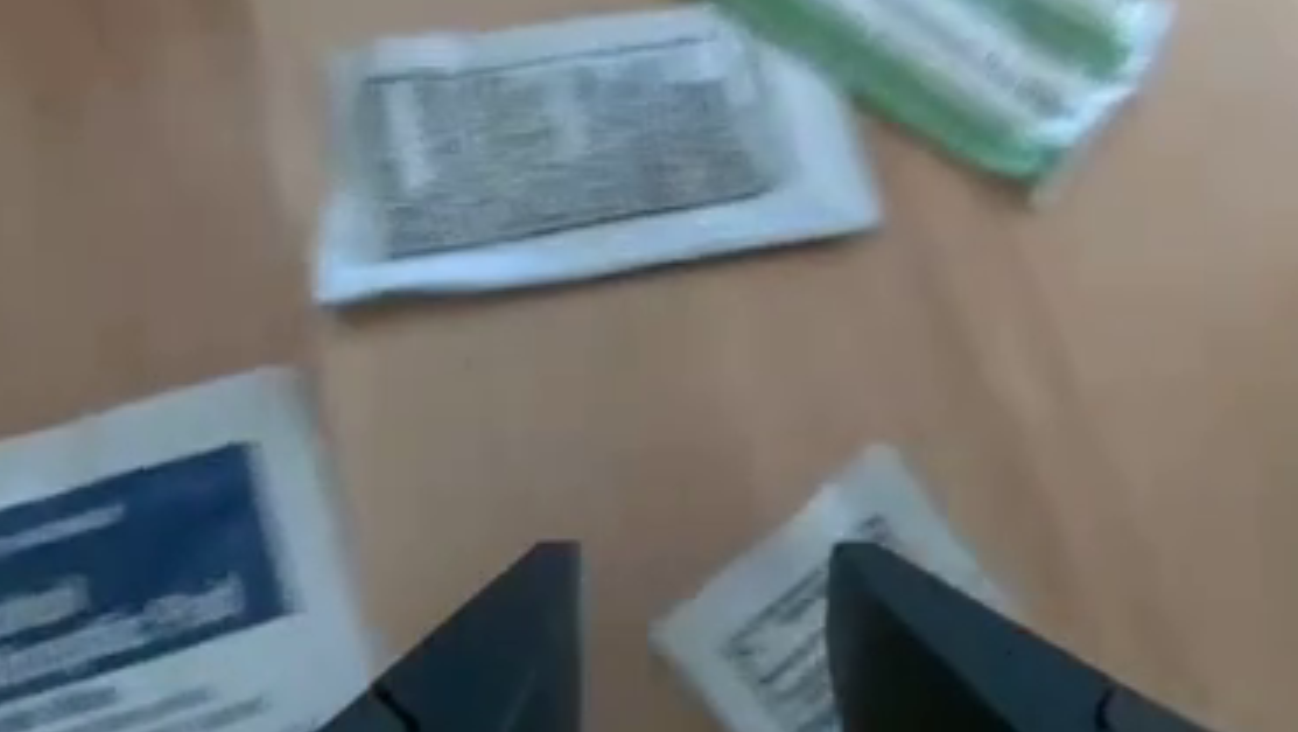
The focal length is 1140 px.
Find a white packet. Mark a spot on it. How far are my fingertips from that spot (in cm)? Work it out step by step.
Where the fingertips would meet: at (721, 580), depth ≈ 10.9 cm
White packet: at (603, 145), depth ≈ 13.2 cm
Ahead = object depth - fingertip depth = 13.2 - 10.9 = 2.3 cm
Right of the fingertips ≈ -1.2 cm
Down from the fingertips ≈ -4.7 cm
Straight-line distance = √(ahead² + right² + down²) = √(2.3² + (-1.2)² + (-4.7)²) = 5.4 cm
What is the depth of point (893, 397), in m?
0.130
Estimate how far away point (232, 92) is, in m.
0.129
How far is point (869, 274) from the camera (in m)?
0.133
